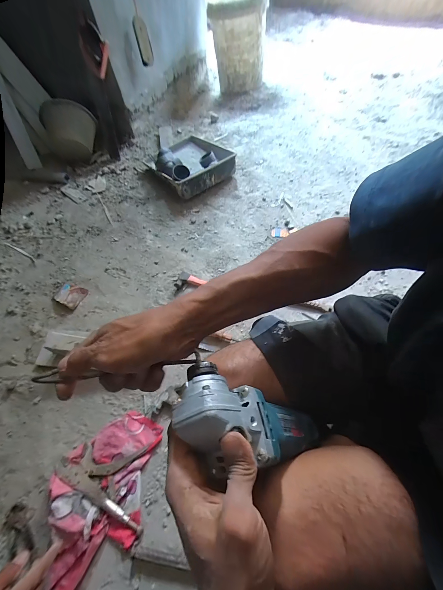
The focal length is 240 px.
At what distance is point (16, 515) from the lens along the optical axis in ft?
1.617

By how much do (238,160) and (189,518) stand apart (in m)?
1.148

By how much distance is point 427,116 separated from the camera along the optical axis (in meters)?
1.206

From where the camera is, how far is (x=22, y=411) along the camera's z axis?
23.29 inches

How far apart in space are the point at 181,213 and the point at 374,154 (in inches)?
34.58

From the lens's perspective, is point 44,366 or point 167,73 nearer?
point 44,366

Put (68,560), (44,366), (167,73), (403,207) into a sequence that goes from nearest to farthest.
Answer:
1. (403,207)
2. (68,560)
3. (44,366)
4. (167,73)

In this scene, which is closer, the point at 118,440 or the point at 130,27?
the point at 118,440

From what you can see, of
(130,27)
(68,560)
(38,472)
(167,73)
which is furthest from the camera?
(167,73)

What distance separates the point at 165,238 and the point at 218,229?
0.191 meters

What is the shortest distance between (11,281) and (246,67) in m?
1.580

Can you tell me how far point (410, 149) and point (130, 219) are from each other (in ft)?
4.024

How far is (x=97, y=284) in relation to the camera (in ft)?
2.526

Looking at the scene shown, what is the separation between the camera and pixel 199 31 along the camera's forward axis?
4.522 feet

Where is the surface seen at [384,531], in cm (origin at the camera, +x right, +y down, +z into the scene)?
(13.8, 20.1, 20.4)

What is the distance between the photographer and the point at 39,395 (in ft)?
1.982

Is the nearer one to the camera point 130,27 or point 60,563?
point 60,563

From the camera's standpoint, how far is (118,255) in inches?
32.61

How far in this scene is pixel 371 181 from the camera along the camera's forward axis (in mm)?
241

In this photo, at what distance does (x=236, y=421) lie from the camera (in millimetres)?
188

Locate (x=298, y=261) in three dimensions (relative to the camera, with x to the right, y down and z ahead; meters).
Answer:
(0.080, -0.035, 0.250)

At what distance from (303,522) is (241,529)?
8.5 cm

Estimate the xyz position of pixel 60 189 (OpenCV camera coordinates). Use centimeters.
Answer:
(-69.4, -45.8, 103.6)
